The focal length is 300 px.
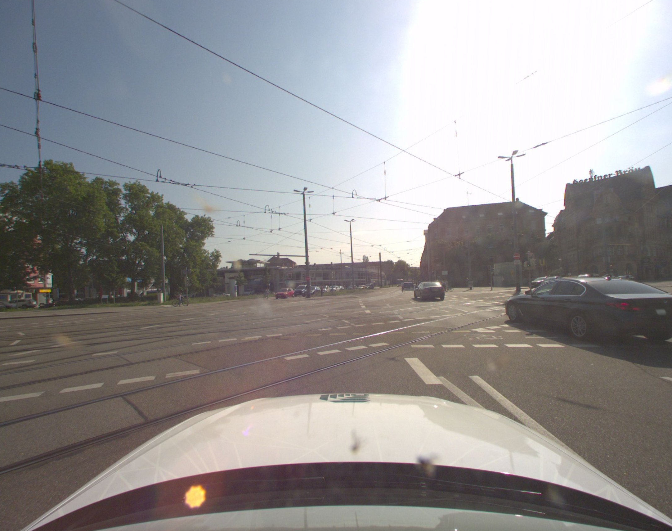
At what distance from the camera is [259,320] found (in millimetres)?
14005

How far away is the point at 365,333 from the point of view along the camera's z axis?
894 cm

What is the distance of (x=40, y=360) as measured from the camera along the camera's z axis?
7.02m

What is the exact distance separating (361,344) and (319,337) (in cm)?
187

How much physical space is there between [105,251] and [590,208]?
343ft

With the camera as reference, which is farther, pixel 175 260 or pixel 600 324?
pixel 175 260

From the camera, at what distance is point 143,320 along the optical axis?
1756cm

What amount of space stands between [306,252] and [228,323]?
84.7 feet

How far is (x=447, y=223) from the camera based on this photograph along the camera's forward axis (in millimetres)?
72795

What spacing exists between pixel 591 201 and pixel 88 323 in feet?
335

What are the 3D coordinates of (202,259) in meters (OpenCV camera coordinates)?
(-25.69, -0.98, 58.49)

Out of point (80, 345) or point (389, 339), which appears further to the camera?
point (80, 345)

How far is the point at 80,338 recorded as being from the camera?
1071 cm

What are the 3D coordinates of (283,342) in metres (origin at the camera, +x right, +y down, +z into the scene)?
(-1.39, 2.02, 7.91)

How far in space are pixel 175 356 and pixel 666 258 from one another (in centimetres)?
10694

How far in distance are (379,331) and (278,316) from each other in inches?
306

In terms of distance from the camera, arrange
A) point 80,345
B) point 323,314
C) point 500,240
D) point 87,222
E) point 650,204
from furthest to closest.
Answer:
1. point 650,204
2. point 500,240
3. point 87,222
4. point 323,314
5. point 80,345

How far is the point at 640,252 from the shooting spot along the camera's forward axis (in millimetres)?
65354

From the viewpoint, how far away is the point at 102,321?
1798 cm

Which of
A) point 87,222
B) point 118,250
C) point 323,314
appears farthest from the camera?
point 118,250

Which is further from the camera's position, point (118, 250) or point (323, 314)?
point (118, 250)

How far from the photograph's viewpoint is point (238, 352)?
6910mm

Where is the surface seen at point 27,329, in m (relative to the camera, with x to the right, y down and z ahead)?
(-15.77, 3.24, 15.49)
